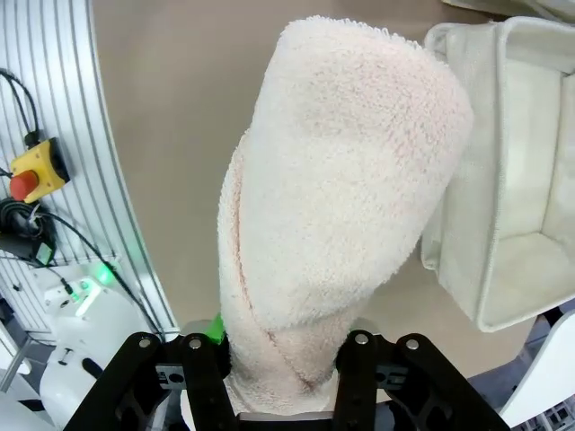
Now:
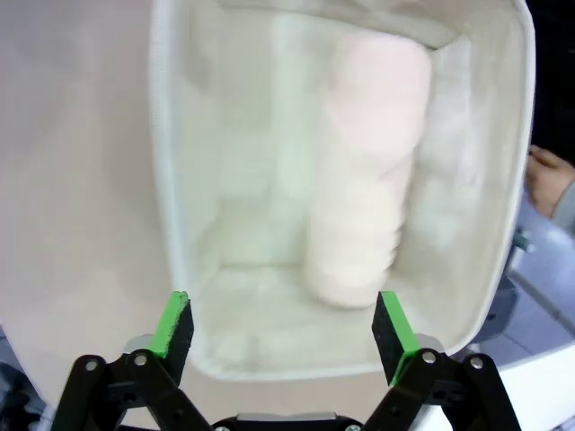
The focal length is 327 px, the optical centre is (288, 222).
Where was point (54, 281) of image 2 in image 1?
hidden
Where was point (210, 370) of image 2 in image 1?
[487, 327]
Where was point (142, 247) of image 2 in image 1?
hidden
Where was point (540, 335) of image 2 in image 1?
out of view
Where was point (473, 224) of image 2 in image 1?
out of view
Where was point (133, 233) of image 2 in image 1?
hidden
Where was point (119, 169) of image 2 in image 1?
hidden
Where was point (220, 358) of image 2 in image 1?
[489, 318]
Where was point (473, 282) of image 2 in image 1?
out of view
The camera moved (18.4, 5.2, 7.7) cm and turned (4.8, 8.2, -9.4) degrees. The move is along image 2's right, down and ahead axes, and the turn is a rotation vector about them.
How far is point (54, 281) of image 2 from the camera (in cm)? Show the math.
In image 1: hidden, so can't triangulate
Depth by eye ~ 29.8 cm
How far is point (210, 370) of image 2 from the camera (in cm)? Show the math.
In image 1: (487, 327)
Lens distortion: too large to triangulate
Depth by eye ~ 19.8 cm
